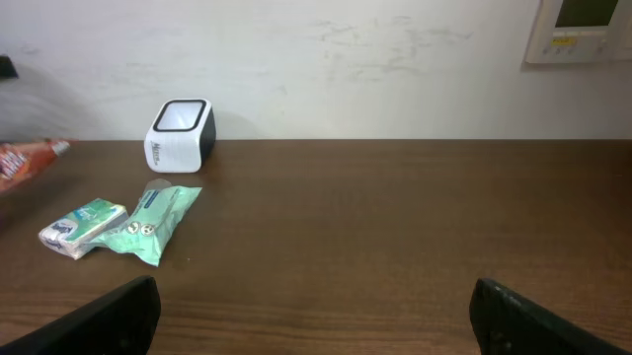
Q: Is the separation between the red packet at pixel x=27, y=158 and the tool tip below 1000 mm?
A: Yes.
